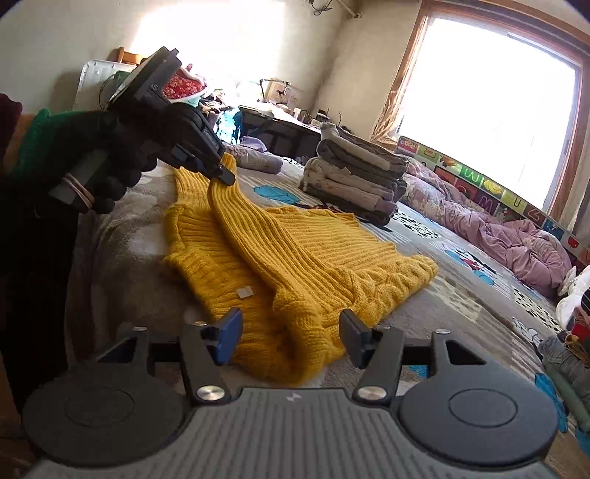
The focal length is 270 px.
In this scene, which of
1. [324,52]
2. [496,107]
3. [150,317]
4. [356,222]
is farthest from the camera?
[324,52]

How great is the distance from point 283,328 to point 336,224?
11.57 inches

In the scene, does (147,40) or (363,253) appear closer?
(363,253)

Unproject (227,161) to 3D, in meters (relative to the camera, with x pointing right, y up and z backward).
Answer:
(-0.074, 0.102, -0.303)

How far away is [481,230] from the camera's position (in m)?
1.223

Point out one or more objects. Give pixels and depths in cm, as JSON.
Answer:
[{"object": "grey Mickey Mouse blanket", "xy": [435, 295], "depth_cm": 38.4}, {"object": "crumpled pink quilt", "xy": [516, 243], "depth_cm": 115.1}, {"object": "yellow ribbed knit sweater", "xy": [295, 251], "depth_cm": 25.5}]

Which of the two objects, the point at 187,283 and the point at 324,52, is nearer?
the point at 187,283

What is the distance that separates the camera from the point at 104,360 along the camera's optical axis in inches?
2.47

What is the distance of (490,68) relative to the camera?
1.298m

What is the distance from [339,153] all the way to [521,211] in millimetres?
1479

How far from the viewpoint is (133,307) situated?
0.608ft

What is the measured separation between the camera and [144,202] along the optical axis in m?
0.303

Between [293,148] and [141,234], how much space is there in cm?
241.6

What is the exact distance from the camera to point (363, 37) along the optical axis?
1.897 m

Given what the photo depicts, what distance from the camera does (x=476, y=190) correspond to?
1.482 meters

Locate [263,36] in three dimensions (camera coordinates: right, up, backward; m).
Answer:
(-0.215, 1.623, -1.631)

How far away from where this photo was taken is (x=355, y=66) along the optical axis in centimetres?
201.0

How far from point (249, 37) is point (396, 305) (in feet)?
6.939
